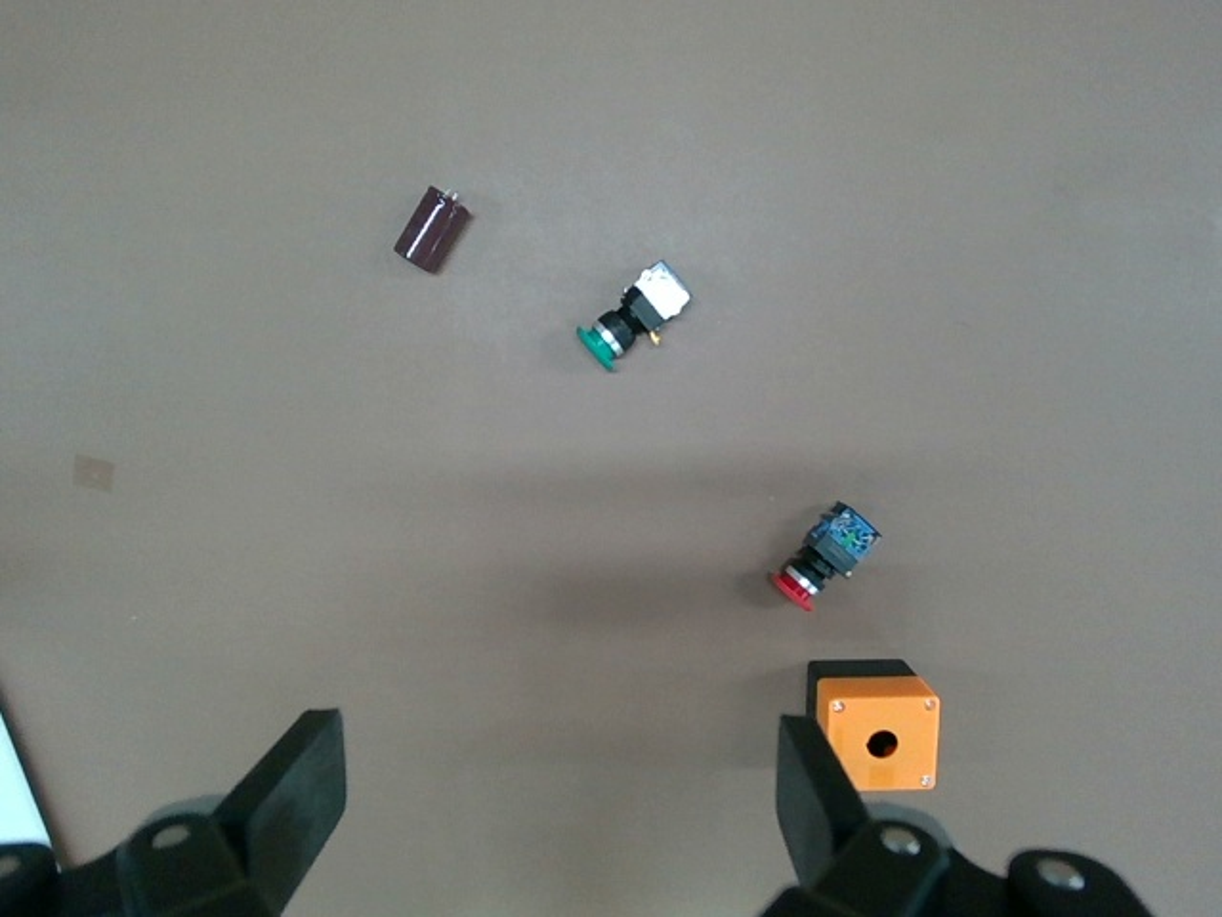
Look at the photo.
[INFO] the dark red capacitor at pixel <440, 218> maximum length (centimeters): 5.3
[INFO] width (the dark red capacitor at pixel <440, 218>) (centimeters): 3.1
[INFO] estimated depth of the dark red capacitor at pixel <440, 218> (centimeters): 50.0
